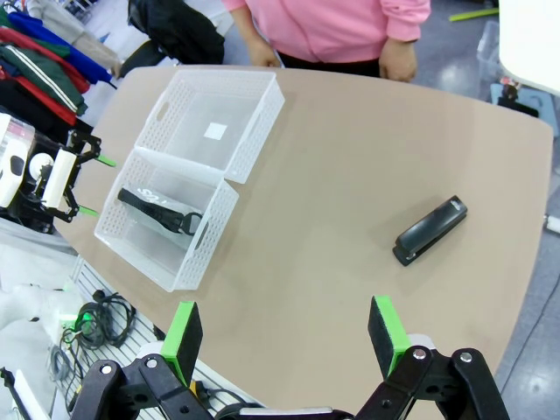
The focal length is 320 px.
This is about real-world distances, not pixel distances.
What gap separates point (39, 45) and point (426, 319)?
7.046 feet

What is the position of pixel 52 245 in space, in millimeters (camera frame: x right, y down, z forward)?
(-1699, 219, 1937)

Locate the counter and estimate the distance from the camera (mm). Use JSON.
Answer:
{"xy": [332, 157], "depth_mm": 525}

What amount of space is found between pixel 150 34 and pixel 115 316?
1.862 m

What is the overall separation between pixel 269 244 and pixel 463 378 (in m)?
0.453

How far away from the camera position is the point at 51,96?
1420mm

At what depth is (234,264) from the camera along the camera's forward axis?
54.1cm

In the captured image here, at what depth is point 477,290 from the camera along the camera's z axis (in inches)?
14.67

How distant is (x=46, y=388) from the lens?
2.860 feet

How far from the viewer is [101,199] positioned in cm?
77.3

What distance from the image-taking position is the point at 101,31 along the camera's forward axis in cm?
350.2

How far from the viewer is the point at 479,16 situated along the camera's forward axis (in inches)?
56.28

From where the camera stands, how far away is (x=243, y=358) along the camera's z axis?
18.95 inches

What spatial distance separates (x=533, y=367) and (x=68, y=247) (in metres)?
3.004

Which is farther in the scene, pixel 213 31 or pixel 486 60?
pixel 213 31

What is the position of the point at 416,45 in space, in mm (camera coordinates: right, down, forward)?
(799, -1004, 1566)

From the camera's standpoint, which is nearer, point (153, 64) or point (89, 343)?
point (89, 343)

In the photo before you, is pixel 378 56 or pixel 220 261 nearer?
pixel 220 261
